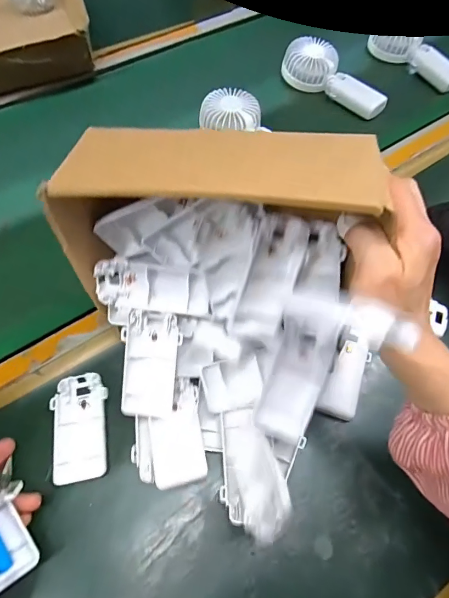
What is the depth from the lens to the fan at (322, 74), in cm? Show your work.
Edges: (284, 53), (387, 99)
True size across the view: about 18.0 cm
Size in pixels = sqrt((387 - 284)^2 + (99 - 53)^2) = 113 px
Focal length: about 390 px
Depth = focal length * true size / size in pixels = 390 * 18.0 / 113 = 62.1 cm
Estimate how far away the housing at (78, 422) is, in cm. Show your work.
Edges: (78, 375), (78, 482)
True size across the view: about 9.9 cm
Size in pixels = 482 - 375 = 107 px
Depth = focal length * true size / size in pixels = 390 * 9.9 / 107 = 36.1 cm
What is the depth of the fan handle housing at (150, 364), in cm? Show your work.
Edges: (152, 314), (148, 417)
True size across the view: about 9.3 cm
Size in pixels = sqrt((152 - 148)^2 + (417 - 314)^2) = 103 px
Depth = focal length * true size / size in pixels = 390 * 9.3 / 103 = 35.2 cm
